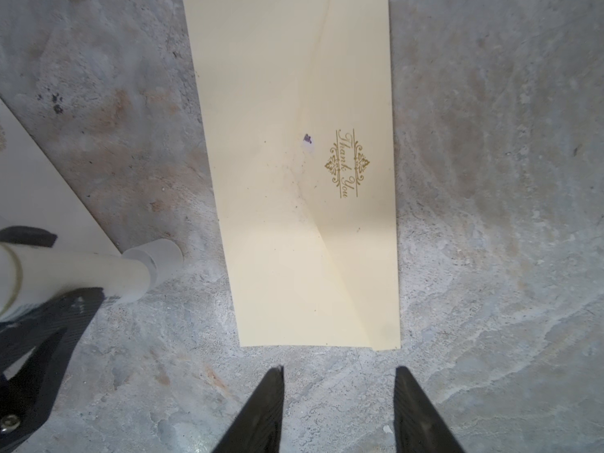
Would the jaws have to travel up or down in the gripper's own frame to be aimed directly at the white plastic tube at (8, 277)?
Go up.
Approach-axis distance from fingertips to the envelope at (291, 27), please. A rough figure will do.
0.12m in the pointing direction.
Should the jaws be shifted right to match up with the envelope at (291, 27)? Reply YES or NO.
NO
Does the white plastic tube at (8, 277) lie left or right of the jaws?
left
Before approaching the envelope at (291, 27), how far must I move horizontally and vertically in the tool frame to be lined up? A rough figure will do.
Go 0.02m left and 0.11m up.
